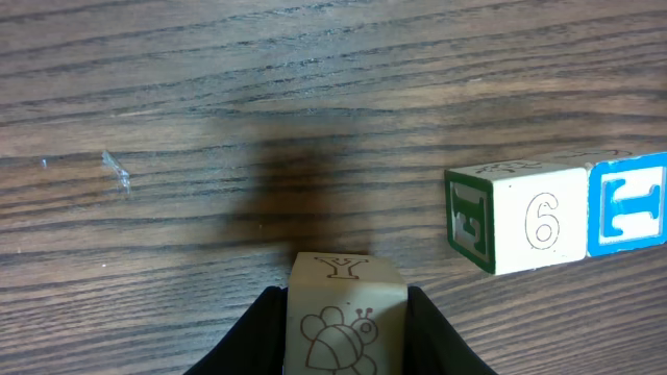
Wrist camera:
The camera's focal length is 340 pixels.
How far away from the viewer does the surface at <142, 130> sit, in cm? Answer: 10.8
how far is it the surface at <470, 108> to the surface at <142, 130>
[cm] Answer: 11.3
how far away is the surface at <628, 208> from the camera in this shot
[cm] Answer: 10.4
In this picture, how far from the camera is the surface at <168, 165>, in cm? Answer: 11.1
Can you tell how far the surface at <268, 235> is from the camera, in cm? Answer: 12.0
